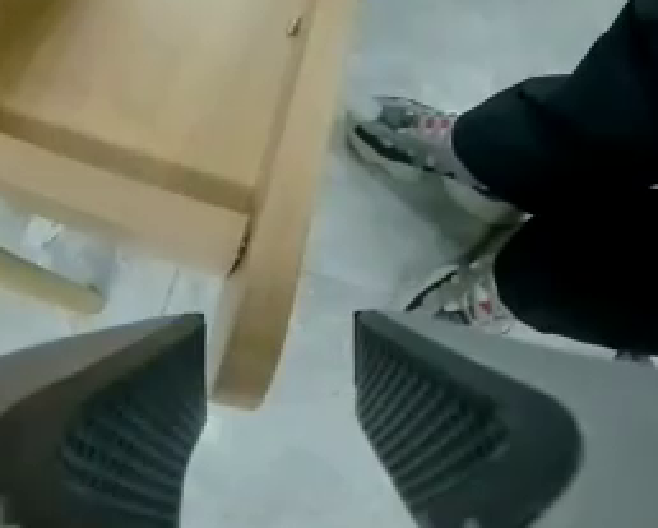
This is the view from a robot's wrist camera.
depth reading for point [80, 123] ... 15 cm
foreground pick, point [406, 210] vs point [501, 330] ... point [501, 330]
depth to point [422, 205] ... 55 cm
